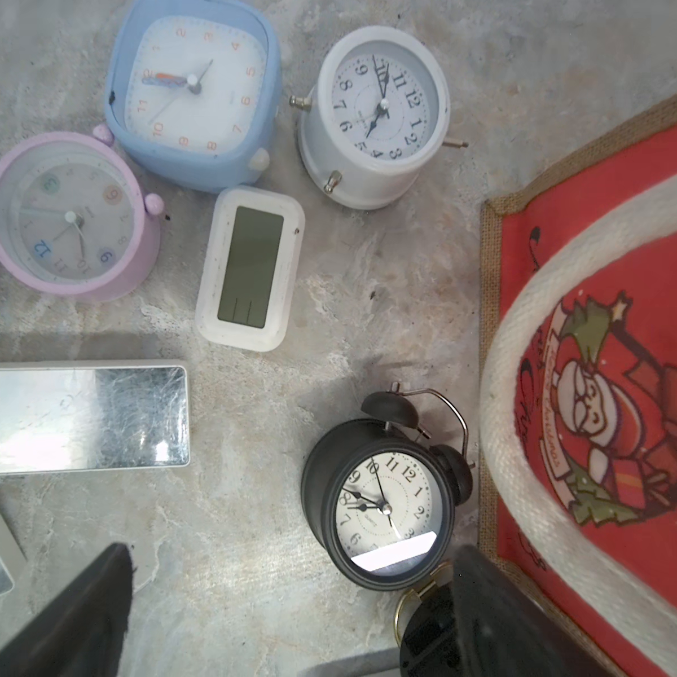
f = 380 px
(1) Please state whether the black alarm clock seen at (385, 487) is down or up from the pink round clock seen at (73, 227) in the image frame. Answer in JSON.
Solution: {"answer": "down"}
(2) Please say whether the pink round clock seen at (73, 227) appears left or right of the black alarm clock seen at (385, 487) in the photo. Answer in JSON.
Solution: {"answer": "left"}
(3) right or left: where does the black alarm clock seen at (385, 487) have to go to get to the blue square clock seen at (193, 83)? Answer in JSON.
Solution: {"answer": "left"}
(4) Will the fingertips stop short of the blue square clock seen at (193, 83) if the gripper is pushed forward 50 centimeters? Answer in JSON.
Solution: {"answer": false}
(5) The pink round clock seen at (73, 227) is the goal: which vertical direction on screen gets the blue square clock seen at (193, 83) there? Answer in JSON.
Solution: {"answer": "down"}
